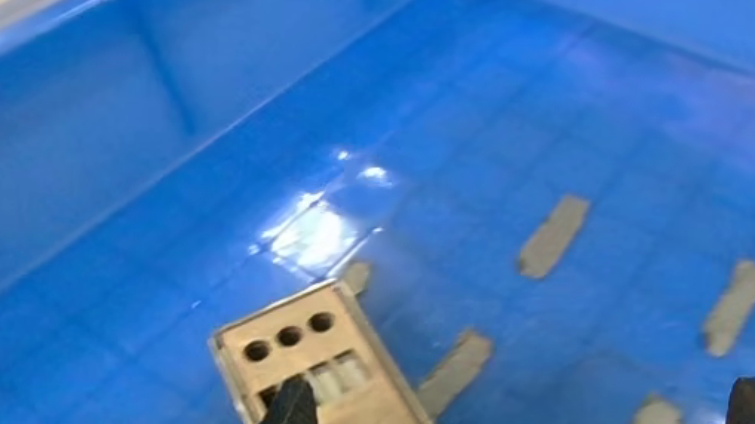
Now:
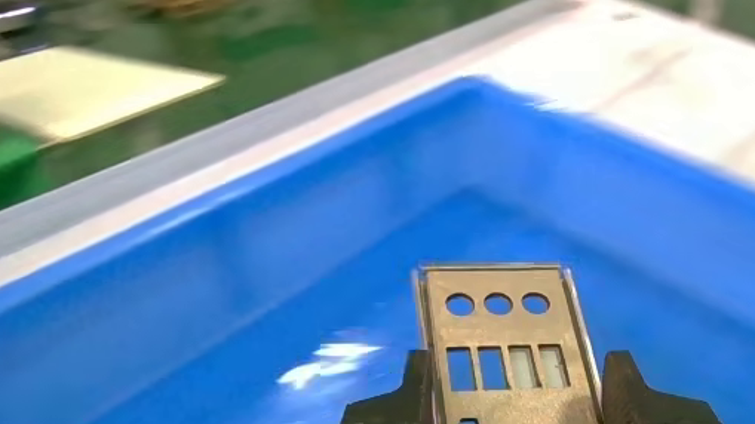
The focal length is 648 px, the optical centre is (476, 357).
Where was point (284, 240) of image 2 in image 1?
[243, 43]
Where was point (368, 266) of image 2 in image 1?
[353, 77]
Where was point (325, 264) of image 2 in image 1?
[301, 78]
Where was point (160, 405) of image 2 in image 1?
[121, 247]
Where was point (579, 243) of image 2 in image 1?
[605, 34]
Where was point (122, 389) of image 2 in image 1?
[73, 231]
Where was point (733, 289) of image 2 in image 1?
out of view
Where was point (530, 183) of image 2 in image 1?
out of view
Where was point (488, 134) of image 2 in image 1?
out of view
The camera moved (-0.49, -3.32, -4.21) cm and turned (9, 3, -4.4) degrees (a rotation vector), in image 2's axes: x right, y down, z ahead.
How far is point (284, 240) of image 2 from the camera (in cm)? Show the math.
Same point in image 1: (243, 43)
Lens distortion: small
Corrected for the turn = (243, 43) rotated by (-9, -3, 4.4) degrees = (240, 139)
Parallax in y = 139 − 240 = -101 px
Pixels from centre = 139 − 357 = -218 px
Depth = (focal length × move down − pixels from centre × move ahead) / parallax = (648 × (-3.32) − (-218) × (-4.21)) / (-101) = (-2151.36 − 917.78) / (-101) = -3069.14 / (-101) = 30.4 cm
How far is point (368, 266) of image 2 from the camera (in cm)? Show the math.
Same point in image 1: (353, 77)
Lens distortion: small
Corrected for the turn = (353, 77) rotated by (-9, -3, 4.4) degrees = (342, 179)
Parallax in y = 179 − 266 = -87 px
Pixels from centre = 179 − 357 = -178 px
Depth = (focal length × move down − pixels from centre × move ahead) / parallax = (648 × (-3.32) − (-178) × (-4.21)) / (-87) = (-2151.36 − 749.38) / (-87) = -2900.74 / (-87) = 33.3 cm
